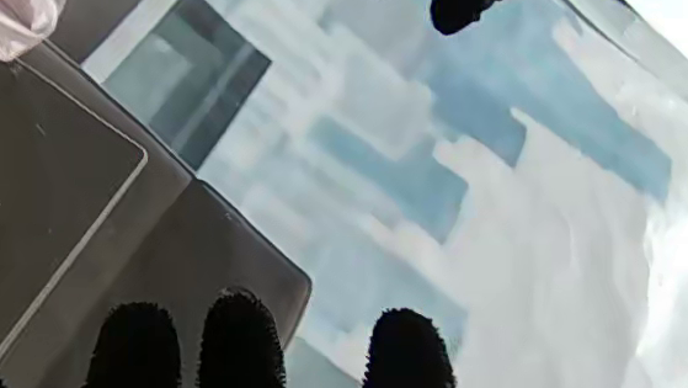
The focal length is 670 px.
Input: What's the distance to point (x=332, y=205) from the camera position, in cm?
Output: Around 72.1 cm
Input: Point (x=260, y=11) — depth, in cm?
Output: Around 76.2 cm
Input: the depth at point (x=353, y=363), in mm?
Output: Around 668 mm
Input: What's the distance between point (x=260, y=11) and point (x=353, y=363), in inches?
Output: Around 15.7 in
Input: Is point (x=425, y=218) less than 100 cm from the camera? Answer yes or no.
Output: Yes
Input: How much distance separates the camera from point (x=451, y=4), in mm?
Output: Around 242 mm
